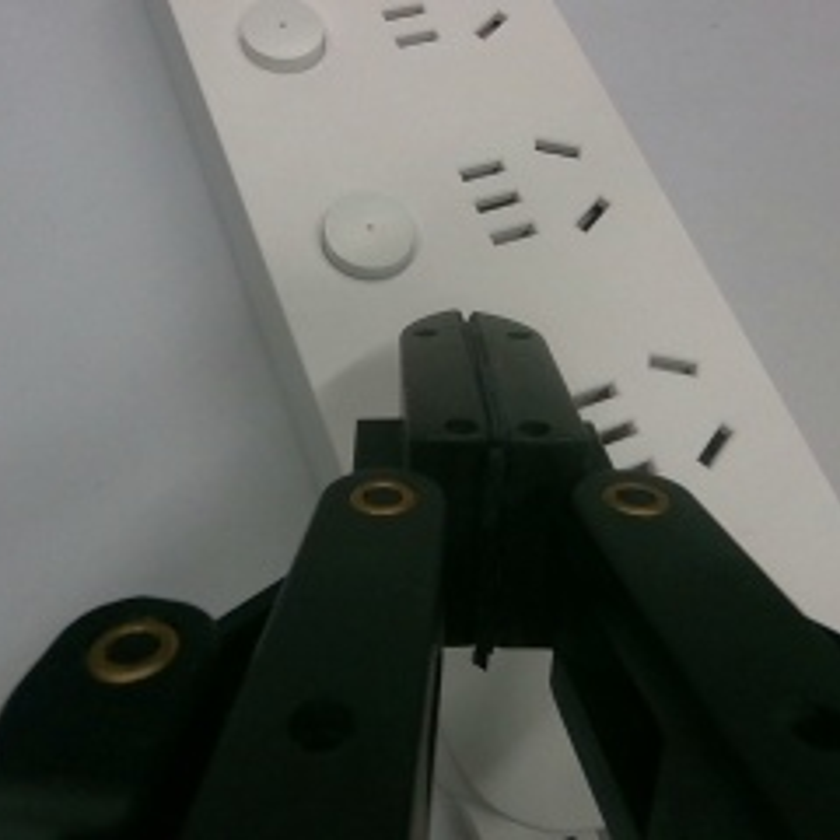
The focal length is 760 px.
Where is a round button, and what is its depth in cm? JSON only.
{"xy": [369, 232], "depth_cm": 11.6}
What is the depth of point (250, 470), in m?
0.134
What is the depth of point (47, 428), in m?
0.133
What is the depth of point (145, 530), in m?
0.129
